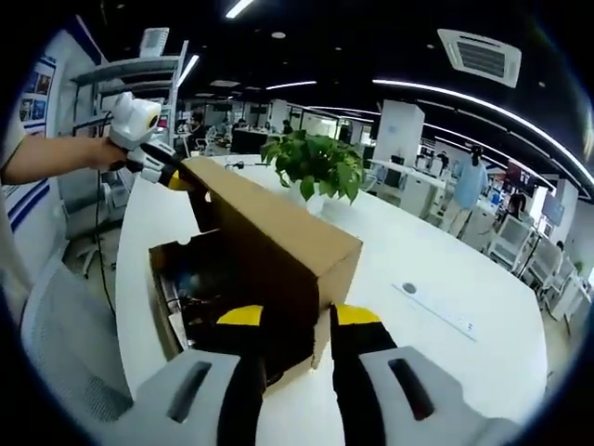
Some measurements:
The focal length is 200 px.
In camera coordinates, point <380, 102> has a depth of 4.81 m.
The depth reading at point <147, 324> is 0.23 m.
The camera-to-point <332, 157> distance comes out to 0.59 m.
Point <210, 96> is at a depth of 5.06 m.
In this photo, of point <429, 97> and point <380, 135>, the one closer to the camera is point <429, 97>.
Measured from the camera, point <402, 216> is 0.85 m away.
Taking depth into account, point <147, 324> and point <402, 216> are 1.01 m apart.
